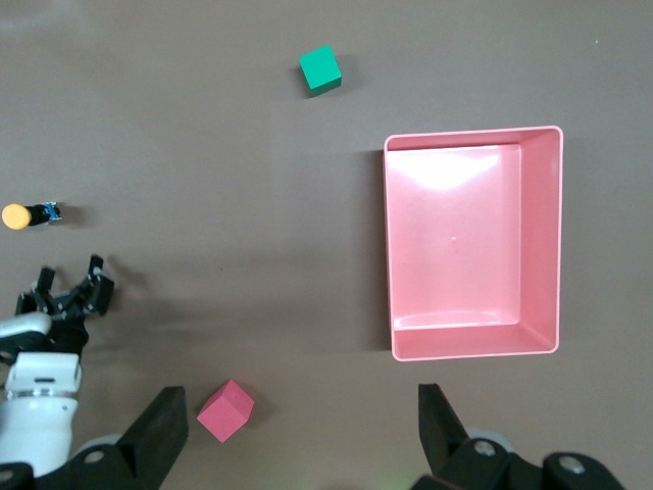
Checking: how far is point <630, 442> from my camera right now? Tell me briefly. 0.695 meters, roughly.
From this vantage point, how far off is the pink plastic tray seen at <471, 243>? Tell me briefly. Estimated at 0.649 meters.
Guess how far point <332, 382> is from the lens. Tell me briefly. Estimated at 0.688 meters.
